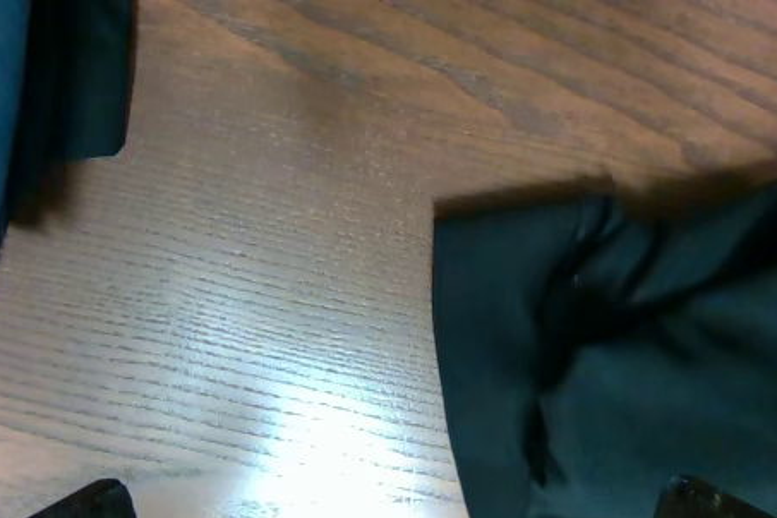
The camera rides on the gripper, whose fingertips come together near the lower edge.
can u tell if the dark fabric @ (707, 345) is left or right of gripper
Right.

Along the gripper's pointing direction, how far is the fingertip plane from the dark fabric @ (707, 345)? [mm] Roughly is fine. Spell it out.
One hundred twenty-two millimetres.

